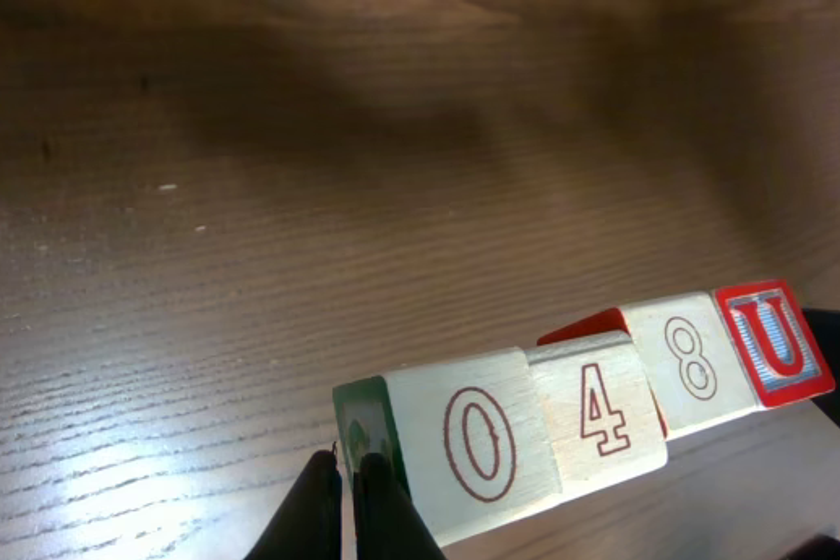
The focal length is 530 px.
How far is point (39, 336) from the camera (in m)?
0.173
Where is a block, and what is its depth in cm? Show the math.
Pixel: (589, 370)
Edge pixels: (580, 338), (617, 481)
Size in pixels = √((617 − 580)² + (481 − 338)²) = 148 px
Physical size ≈ 2.8 cm
Depth = focal length × physical size ÷ size in pixels = 530 × 2.8 ÷ 148 = 10.0 cm
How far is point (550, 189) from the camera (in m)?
0.255
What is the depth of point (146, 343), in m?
0.188
